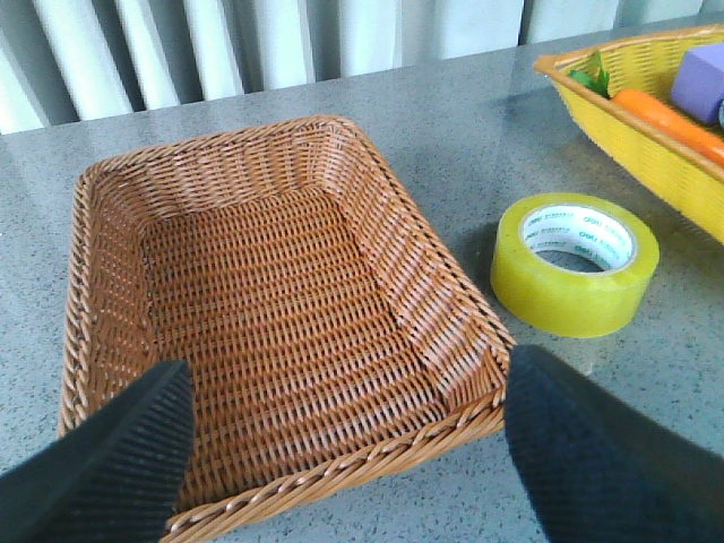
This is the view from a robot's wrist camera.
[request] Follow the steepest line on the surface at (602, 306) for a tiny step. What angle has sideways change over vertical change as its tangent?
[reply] around 0 deg
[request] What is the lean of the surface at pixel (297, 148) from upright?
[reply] around 21 deg
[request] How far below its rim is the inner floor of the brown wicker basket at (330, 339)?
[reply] around 0.056 m
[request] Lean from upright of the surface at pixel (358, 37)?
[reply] around 7 deg
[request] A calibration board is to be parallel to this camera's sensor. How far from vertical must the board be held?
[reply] around 44 deg
